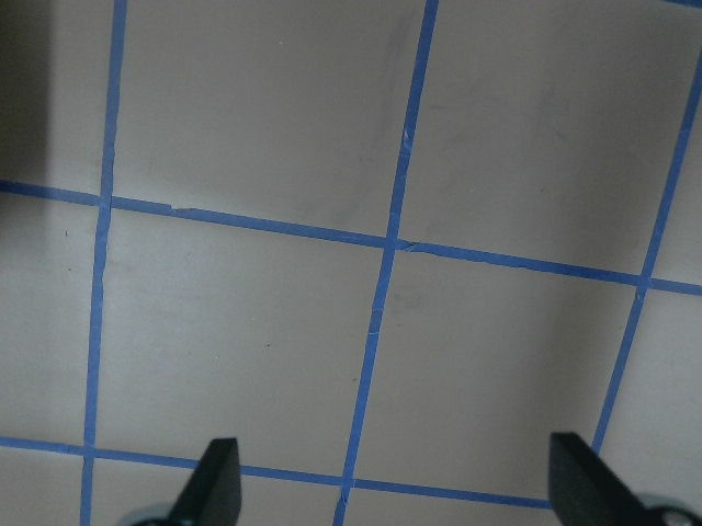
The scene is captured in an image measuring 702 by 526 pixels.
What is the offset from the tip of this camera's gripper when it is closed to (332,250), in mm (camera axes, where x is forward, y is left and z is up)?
(295, 30, 69)

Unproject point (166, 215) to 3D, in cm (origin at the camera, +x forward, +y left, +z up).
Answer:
(44.1, 16.2, 4.1)

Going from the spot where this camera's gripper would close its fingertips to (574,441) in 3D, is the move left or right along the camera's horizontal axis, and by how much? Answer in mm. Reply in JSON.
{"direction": "right", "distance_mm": 47}

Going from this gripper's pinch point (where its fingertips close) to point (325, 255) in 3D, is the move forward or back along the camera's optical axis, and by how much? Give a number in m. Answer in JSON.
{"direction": "forward", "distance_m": 0.296}

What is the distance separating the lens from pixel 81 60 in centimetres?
41.1

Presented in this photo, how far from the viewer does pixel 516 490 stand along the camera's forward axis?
1.695 ft

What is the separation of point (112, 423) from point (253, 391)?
0.136 meters

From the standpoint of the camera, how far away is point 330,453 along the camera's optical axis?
497 mm

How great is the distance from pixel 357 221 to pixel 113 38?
0.247 meters

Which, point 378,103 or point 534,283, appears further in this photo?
point 534,283

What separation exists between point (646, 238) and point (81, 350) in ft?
1.724

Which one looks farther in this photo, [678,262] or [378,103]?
[678,262]

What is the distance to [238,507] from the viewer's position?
0.146 meters

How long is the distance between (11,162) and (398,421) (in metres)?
0.412

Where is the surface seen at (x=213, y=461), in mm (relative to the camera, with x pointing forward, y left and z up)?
(130, 36, -51)

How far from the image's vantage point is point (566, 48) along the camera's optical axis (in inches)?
16.90

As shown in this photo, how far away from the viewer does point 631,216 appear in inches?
18.22

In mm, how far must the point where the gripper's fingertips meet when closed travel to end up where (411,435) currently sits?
358

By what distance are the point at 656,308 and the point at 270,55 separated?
0.420 meters

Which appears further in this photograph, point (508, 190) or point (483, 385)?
point (483, 385)

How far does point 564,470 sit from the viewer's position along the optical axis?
0.442 feet

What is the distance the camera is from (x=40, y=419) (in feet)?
1.554

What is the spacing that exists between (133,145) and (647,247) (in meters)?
0.465

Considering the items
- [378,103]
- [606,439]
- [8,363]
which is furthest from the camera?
[606,439]

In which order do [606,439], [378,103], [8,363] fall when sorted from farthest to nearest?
[606,439] → [8,363] → [378,103]

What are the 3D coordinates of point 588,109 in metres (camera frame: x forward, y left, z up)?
(0.440, -0.203, 0.133)

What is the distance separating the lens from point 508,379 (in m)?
0.490
